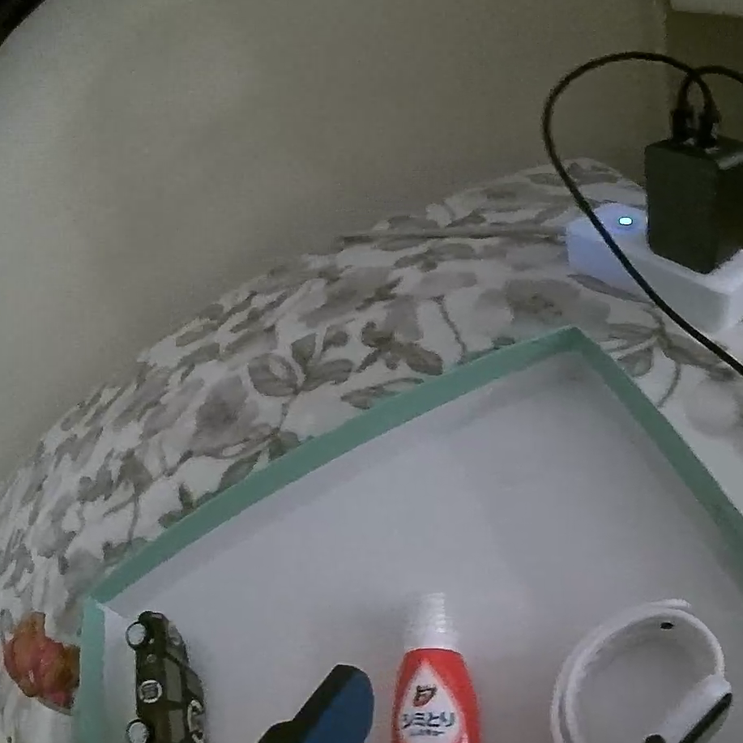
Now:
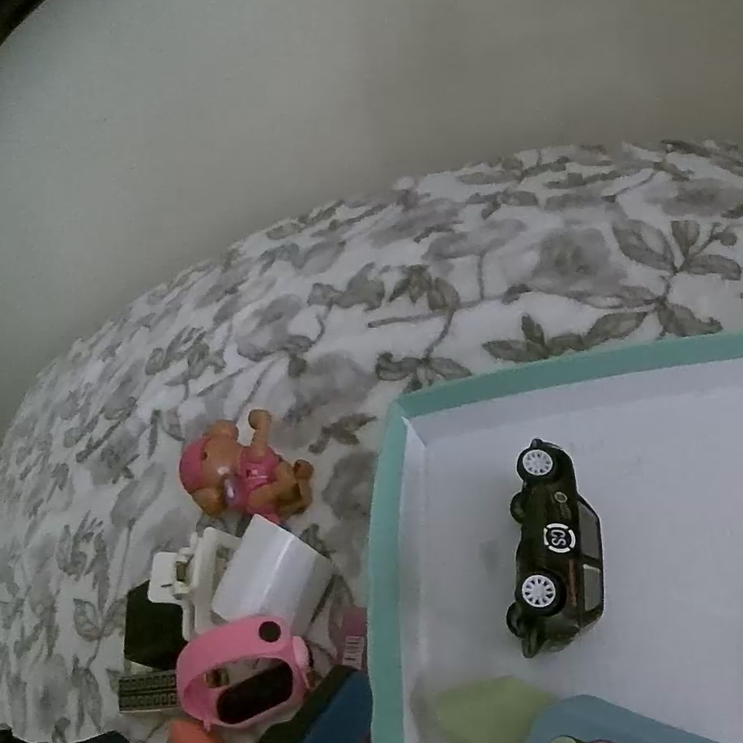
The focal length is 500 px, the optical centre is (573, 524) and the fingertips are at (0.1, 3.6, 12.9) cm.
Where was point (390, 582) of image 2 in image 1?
[98, 737]
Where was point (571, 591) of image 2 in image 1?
[159, 732]
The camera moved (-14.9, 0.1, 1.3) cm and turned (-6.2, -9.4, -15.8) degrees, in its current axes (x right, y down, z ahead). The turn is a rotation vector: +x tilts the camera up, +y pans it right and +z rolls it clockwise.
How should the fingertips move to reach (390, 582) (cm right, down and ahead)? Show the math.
In image 1: (98, 737)
Lens distortion: too large to triangulate
Estimated depth ≈ 16.5 cm
Right of the camera ≈ -6.4 cm
Down from the camera ≈ 2.0 cm
From the fingertips = (right, down, depth) - fingertips = (-6.4, 2.0, 16.5) - (0.1, 3.6, 12.9) = (-6.5, -1.6, 3.6) cm
Between the fingers? no
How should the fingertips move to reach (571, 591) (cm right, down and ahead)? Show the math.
In image 1: (159, 732)
Lens distortion: too large to triangulate
Estimated depth ≈ 14.8 cm
Right of the camera = (x - centre x) * depth / focal length = (571 - 573) * 14.8 / 500 = -0.1 cm
Down from the camera = (y - centre y) * depth / focal length = (591 - 524) * 14.8 / 500 = 2.0 cm
From the fingertips = (right, down, depth) - fingertips = (-0.1, 2.0, 14.8) - (0.1, 3.6, 12.9) = (-0.2, -1.6, 1.9) cm
Between the fingers? no
